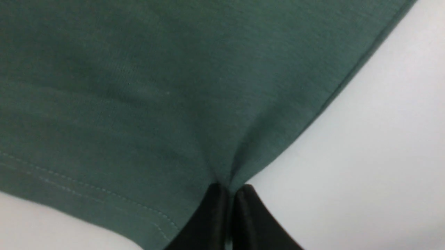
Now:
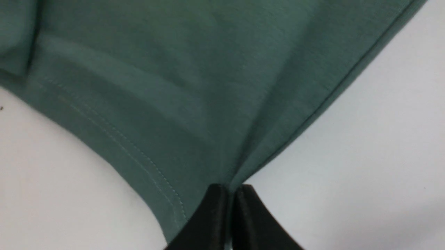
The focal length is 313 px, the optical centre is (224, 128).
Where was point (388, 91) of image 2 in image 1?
[403, 85]
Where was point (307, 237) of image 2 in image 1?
out of view
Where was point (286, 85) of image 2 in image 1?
[260, 93]
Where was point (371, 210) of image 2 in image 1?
[385, 229]
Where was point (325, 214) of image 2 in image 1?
[329, 239]
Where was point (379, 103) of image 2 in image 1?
[391, 102]
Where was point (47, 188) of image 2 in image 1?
out of view
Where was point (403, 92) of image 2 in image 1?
[423, 84]
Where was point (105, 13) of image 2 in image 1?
out of view
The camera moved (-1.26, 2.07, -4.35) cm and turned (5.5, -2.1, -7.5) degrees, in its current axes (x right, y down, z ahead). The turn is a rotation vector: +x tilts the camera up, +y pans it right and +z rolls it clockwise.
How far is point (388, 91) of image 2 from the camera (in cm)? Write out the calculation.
Same point in image 1: (403, 85)
Lens distortion: small
Without the rotation = (403, 85) rotated by (-5.5, 2.1, 7.5) degrees = (420, 139)
Shift in y = 139 - 91 = 48 px
Pixels from centre = 139 - 128 = 11 px
Depth = (focal length · move down - pixels from centre · move ahead) / shift = (313 · 2.07 - 11 · (-4.35)) / 48 = (647.91 - (-47.85)) / 48 = 695.76 / 48 = 14.5 cm
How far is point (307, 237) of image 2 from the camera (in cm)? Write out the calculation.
Same point in image 1: out of view, so can't triangulate
Estimated depth ≈ 18.5 cm
